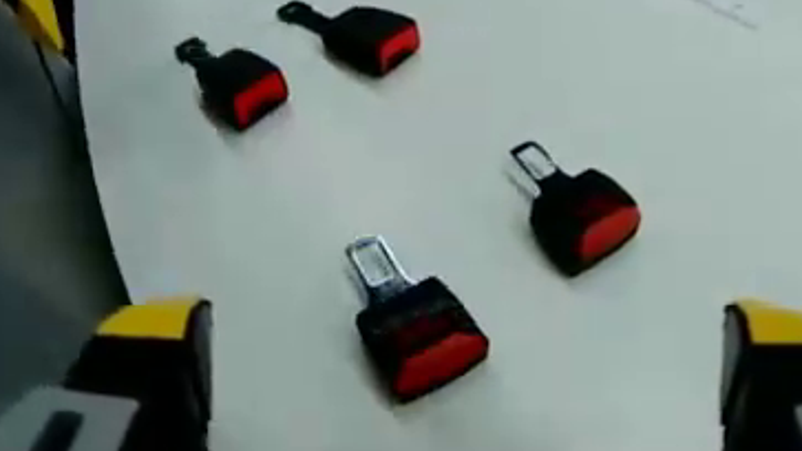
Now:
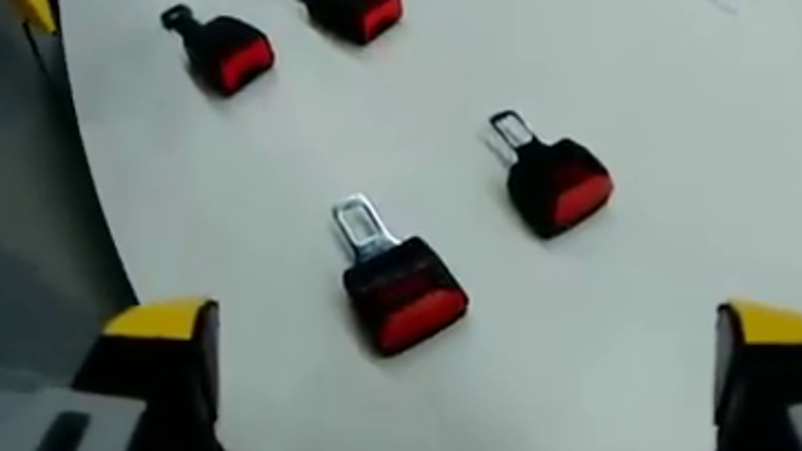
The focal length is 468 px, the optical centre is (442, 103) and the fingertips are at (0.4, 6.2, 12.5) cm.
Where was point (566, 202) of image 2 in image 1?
[592, 236]
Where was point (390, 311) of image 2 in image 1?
[406, 354]
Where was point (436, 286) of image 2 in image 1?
[454, 328]
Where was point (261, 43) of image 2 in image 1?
[275, 76]
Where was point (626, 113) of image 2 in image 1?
[650, 139]
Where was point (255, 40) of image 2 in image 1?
[268, 74]
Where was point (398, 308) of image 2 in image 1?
[415, 351]
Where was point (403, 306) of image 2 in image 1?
[419, 349]
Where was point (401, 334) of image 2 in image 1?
[417, 379]
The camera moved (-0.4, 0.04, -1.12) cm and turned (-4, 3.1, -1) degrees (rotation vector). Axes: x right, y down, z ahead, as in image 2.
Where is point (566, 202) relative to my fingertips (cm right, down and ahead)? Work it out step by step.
In image 1: (592, 236)
Lens distortion: small
Without the rotation = (592, 236) rotated by (4, -3.1, 1) degrees = (560, 202)
Parallax in x = 560 − 566 = -6 px, too small to triangulate
Estimated depth ≈ 24.6 cm
Right of the camera ≈ 6.8 cm
Down from the camera ≈ 5.4 cm
Offset = (right, down, depth) − fingertips = (6.8, 5.4, 24.6) − (0.4, 6.2, 12.5) = (6.4, -0.8, 12.1) cm
Would the fingertips close on that exact spot? no
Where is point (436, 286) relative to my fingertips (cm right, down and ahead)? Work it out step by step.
In image 1: (454, 328)
Lens distortion: too large to triangulate
Estimated depth ≈ 21.0 cm
Right of the camera ≈ -0.3 cm
Down from the camera ≈ 8.7 cm
Offset = (right, down, depth) − fingertips = (-0.3, 8.7, 21.0) − (0.4, 6.2, 12.5) = (-0.7, 2.5, 8.5) cm
Would the fingertips close on that exact spot? no
